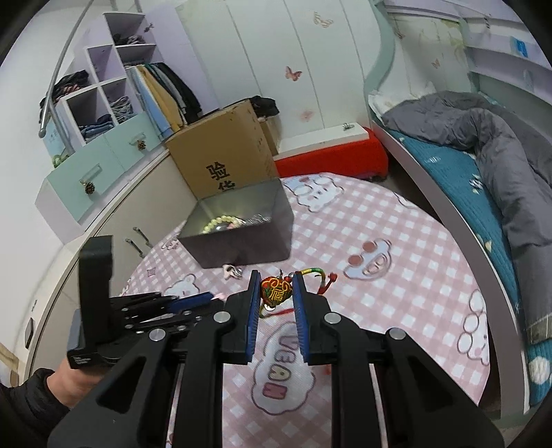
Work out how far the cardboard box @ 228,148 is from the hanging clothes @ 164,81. 76.9 centimetres
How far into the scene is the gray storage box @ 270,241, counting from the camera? 24.9 centimetres
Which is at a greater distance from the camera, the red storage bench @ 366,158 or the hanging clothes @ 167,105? the red storage bench
